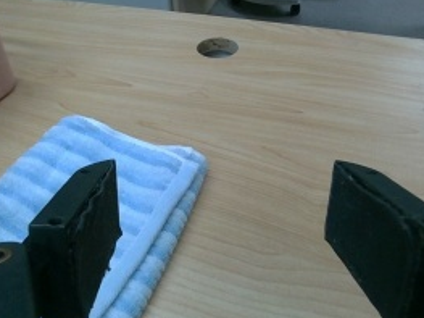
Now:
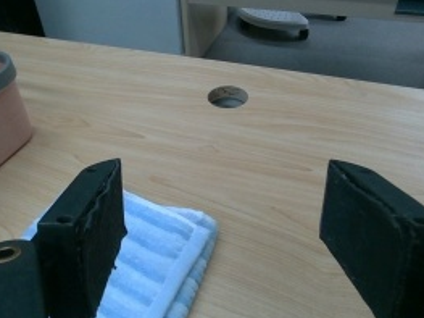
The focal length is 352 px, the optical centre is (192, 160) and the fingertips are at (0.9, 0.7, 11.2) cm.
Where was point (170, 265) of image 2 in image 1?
[158, 196]
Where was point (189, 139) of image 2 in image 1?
[178, 86]
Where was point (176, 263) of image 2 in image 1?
[164, 195]
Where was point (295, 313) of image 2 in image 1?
[287, 241]
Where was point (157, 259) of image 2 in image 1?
[144, 192]
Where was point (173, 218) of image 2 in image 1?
[161, 153]
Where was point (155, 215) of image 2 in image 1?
[143, 151]
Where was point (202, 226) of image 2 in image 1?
[191, 160]
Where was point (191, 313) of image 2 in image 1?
[179, 244]
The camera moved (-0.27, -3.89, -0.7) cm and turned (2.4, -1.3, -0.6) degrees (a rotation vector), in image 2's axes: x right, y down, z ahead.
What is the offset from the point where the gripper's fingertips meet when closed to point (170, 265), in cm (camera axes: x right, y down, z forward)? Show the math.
In image 1: (158, 196)
Lens distortion: small
Corrected for the turn = (158, 196) rotated by (-2.4, 1.3, 0.6) degrees = (165, 211)
Shift in y = 211 - 265 = -54 px
Pixels from centre = 211 - 160 = 51 px
Depth = (focal length * move down - pixels from centre * move ahead) / shift = (352 * (-3.89) - 51 * (-0.7)) / (-54) = (-1369.28 - (-35.7)) / (-54) = -1333.58 / (-54) = 24.7 cm
Right of the camera = (x - centre x) * depth / focal length = (170 - 192) * 24.7 / 352 = -1.5 cm
Down from the camera = (y - centre y) * depth / focal length = (265 - 160) * 24.7 / 352 = 7.4 cm
From the fingertips = (right, down, depth) - fingertips = (-1.5, 7.4, 24.7) - (0.9, 0.7, 11.2) = (-2.4, 6.7, 13.5) cm
Is that point where the fingertips would close? no
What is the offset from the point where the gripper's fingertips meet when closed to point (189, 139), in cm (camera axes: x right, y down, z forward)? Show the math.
In image 1: (178, 86)
Lens distortion: small
Corrected for the turn = (178, 86) rotated by (-2.4, 1.3, 0.6) degrees = (187, 101)
Shift in y = 101 - 139 = -38 px
Pixels from centre = 101 - 160 = -59 px
Depth = (focal length * move down - pixels from centre * move ahead) / shift = (352 * (-3.89) - (-59) * (-0.7)) / (-38) = (-1369.28 - 41.3) / (-38) = -1410.58 / (-38) = 37.1 cm
Right of the camera = (x - centre x) * depth / focal length = (189 - 192) * 37.1 / 352 = -0.3 cm
Down from the camera = (y - centre y) * depth / focal length = (139 - 160) * 37.1 / 352 = -2.2 cm
From the fingertips = (right, down, depth) - fingertips = (-0.3, -2.2, 37.1) - (0.9, 0.7, 11.2) = (-1.2, -2.9, 25.9) cm
Is that point where the fingertips would close? no
